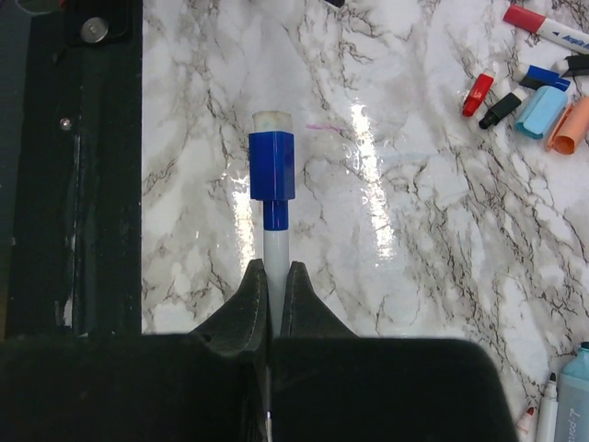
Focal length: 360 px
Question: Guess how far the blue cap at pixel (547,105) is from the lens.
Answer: Roughly 0.272 meters.

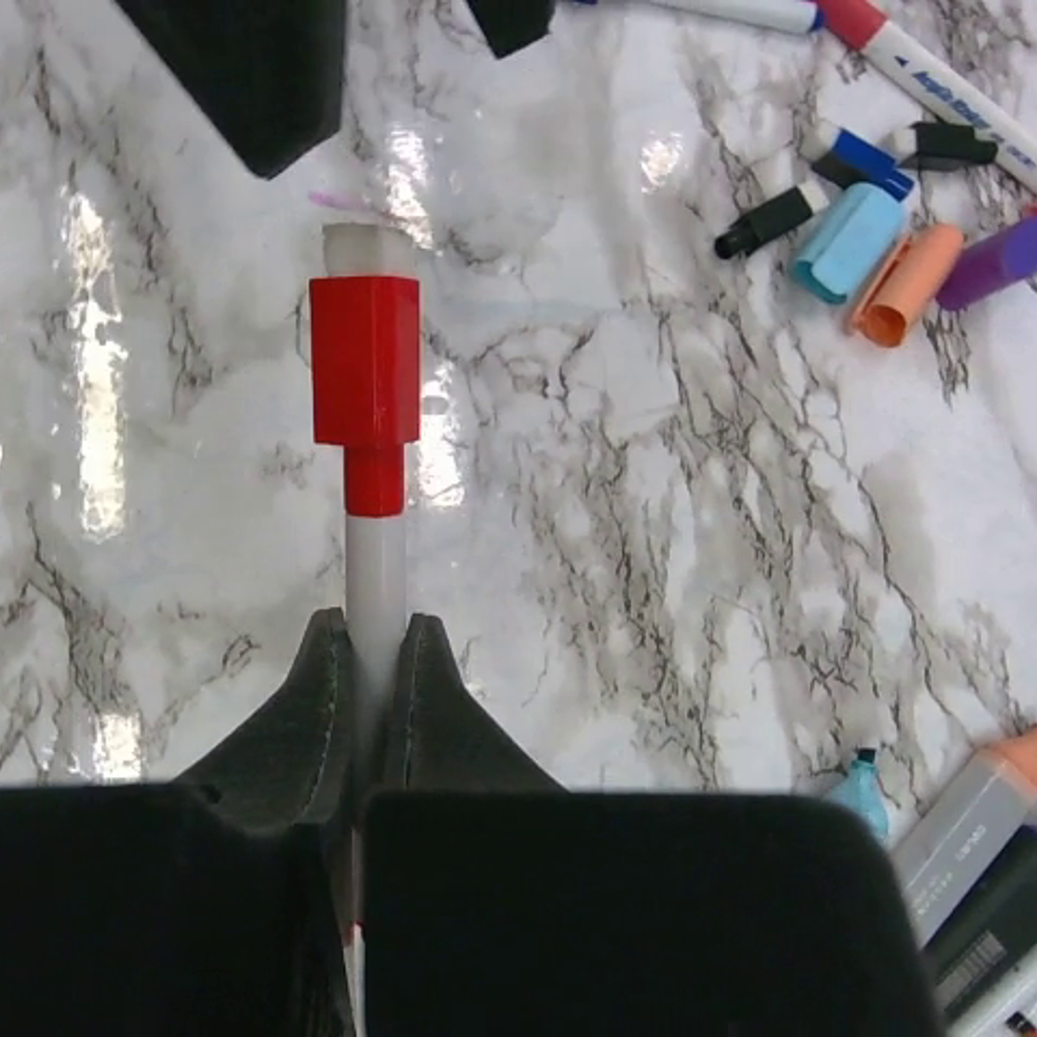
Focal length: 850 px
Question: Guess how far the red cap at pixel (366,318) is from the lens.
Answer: Roughly 0.114 meters.

